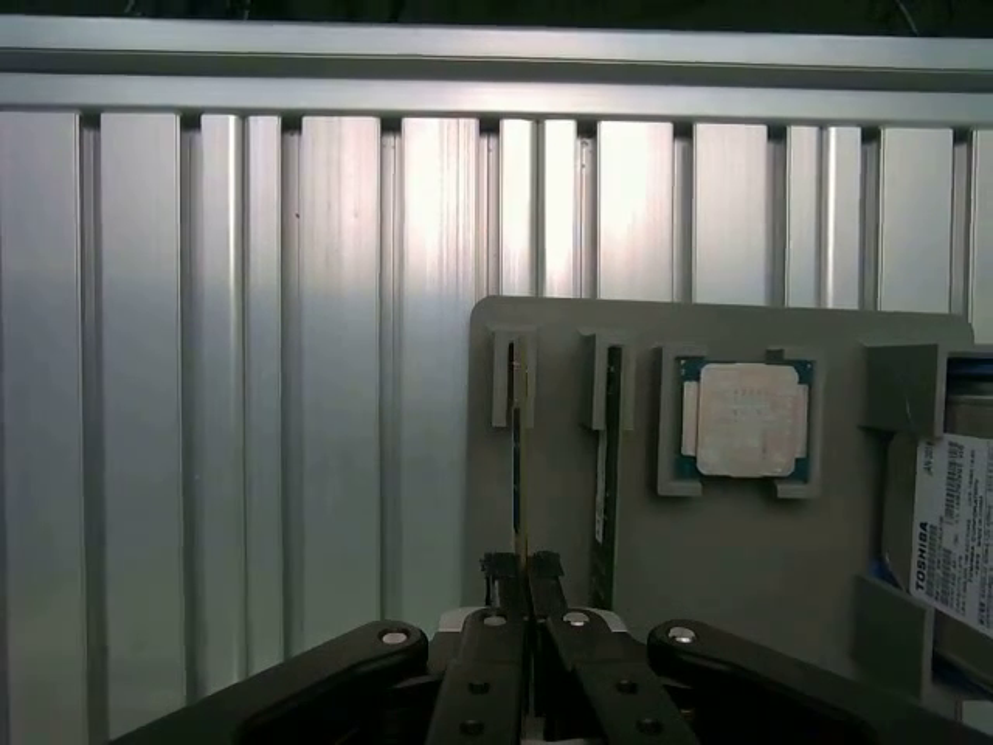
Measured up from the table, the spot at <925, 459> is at 1.4 in.
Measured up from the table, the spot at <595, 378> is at 1.1 in.
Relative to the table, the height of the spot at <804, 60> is 0.0 in.
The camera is 9.8 in above the table.
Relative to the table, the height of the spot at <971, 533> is 2.3 in.
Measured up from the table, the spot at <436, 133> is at 0.0 in.
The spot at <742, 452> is 0.8 in above the table.
